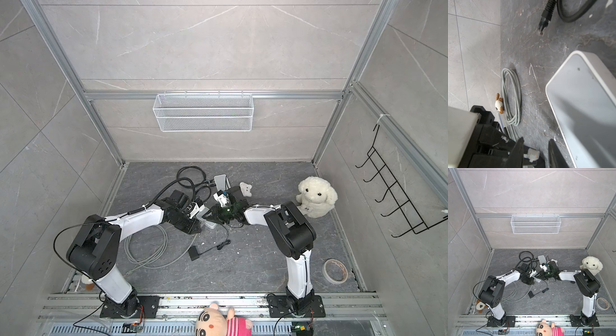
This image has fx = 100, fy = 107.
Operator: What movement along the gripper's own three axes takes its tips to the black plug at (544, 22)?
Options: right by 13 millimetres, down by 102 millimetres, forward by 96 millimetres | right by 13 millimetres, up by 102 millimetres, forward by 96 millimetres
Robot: right by 13 millimetres, up by 102 millimetres, forward by 96 millimetres
